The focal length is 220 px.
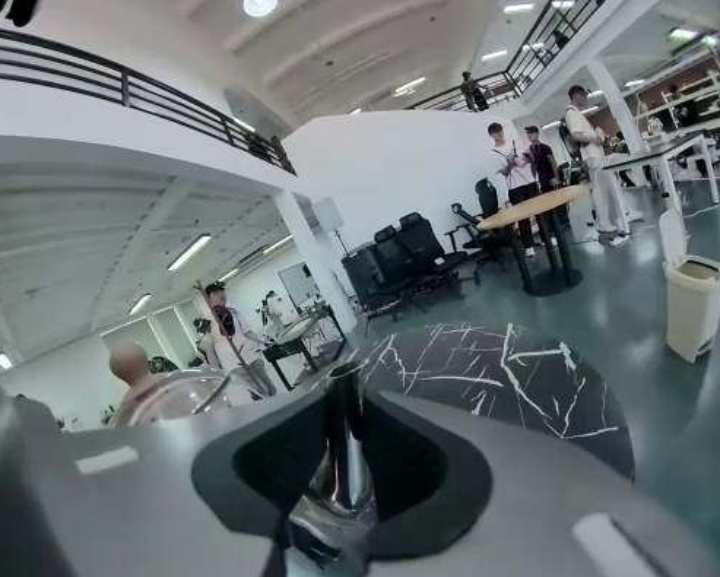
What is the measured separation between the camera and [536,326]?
53.95 inches

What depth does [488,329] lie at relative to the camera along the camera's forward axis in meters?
0.500

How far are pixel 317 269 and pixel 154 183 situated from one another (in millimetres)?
2352

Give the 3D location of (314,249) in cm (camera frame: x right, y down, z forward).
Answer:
(-67.9, -59.3, 324.1)

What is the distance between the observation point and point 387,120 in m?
3.338

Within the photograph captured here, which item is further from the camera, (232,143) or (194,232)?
(194,232)

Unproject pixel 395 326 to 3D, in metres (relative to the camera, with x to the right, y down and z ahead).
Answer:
(0.425, 0.461, 2.652)

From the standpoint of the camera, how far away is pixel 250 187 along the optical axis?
2549 millimetres

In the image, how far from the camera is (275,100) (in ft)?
15.201

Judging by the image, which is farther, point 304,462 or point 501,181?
point 501,181

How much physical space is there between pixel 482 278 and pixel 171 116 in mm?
4246

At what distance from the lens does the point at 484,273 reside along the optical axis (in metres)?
2.790

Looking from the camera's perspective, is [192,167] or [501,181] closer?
[192,167]

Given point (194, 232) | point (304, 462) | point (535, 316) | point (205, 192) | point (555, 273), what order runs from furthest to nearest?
point (194, 232), point (205, 192), point (555, 273), point (535, 316), point (304, 462)

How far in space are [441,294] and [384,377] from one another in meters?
2.578

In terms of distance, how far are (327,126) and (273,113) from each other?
2.175m

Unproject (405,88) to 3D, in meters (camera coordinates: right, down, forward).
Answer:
(1.673, -7.036, 6.112)

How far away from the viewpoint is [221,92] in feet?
9.514

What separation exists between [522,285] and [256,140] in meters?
4.599

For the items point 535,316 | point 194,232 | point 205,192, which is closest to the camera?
point 535,316

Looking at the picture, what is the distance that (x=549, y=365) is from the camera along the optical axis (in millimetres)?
304

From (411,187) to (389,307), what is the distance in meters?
2.040

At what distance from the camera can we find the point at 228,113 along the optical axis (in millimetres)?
2931
